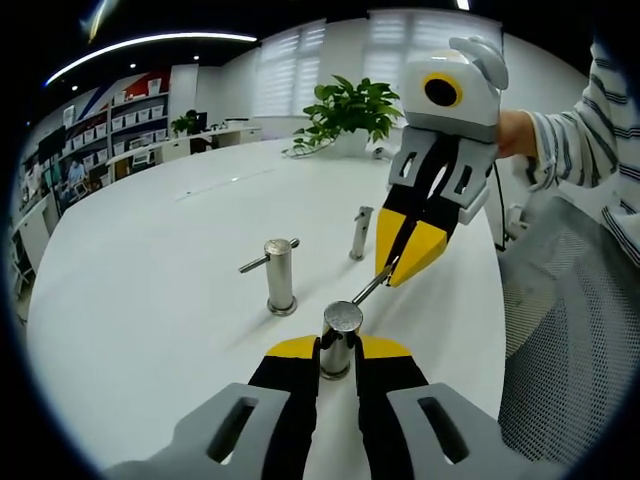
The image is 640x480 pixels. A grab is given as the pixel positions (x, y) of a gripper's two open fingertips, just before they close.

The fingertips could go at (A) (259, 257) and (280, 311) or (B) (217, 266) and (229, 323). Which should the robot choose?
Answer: A

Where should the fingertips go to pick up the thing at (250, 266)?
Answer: [[237, 309], [312, 263]]

